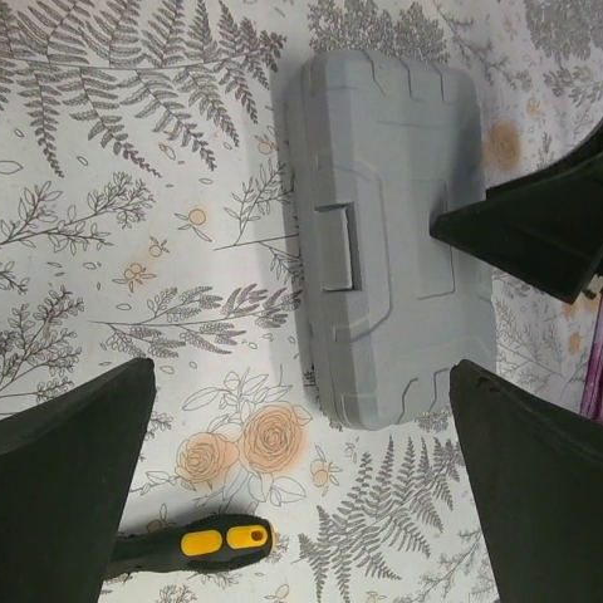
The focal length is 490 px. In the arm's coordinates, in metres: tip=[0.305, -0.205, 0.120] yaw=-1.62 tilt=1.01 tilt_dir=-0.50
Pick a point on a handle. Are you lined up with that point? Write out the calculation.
Handle: at (217, 543)
Where the gripper would land if lowered straight down: (174, 343)
Error right in the picture ≈ 0.013 m
Error up in the picture ≈ -0.093 m
Picture right, in the arm's axes = (cos(yaw), sin(yaw)) = (cos(-1.62), sin(-1.62)) = (-0.049, -0.999)
Picture up, in the arm's axes = (-sin(yaw), cos(yaw)) = (0.999, -0.049)
Move = error right · picture right + error up · picture up = 0.013 · (-0.049, -0.999) + (-0.093) · (0.999, -0.049) = (-0.094, -0.008) m
Goal = tip + move = (0.305, -0.205) + (-0.094, -0.008) = (0.211, -0.213) m
Distance to move = √((-0.094)² + (-0.008)²) = 0.094 m
Lined up (within 0.02 m)? 0.094 ≥ 0.02, so no
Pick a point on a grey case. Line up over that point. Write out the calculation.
Grey case: at (386, 137)
Where the gripper would land if lowered straight down: (174, 343)
Error right in the picture ≈ 0.092 m
Error up in the picture ≈ 0.104 m
Picture right, in the arm's axes = (cos(yaw), sin(yaw)) = (cos(-1.62), sin(-1.62)) = (-0.049, -0.999)
Picture up, in the arm's axes = (-sin(yaw), cos(yaw)) = (0.999, -0.049)
Move = error right · picture right + error up · picture up = 0.092 · (-0.049, -0.999) + 0.104 · (0.999, -0.049) = (0.099, -0.097) m
Goal = tip + move = (0.305, -0.205) + (0.099, -0.097) = (0.404, -0.302) m
Distance to move = √(0.099² + (-0.097)²) = 0.139 m
Already lined up (within 0.02 m)? 0.139 ≥ 0.02, so no
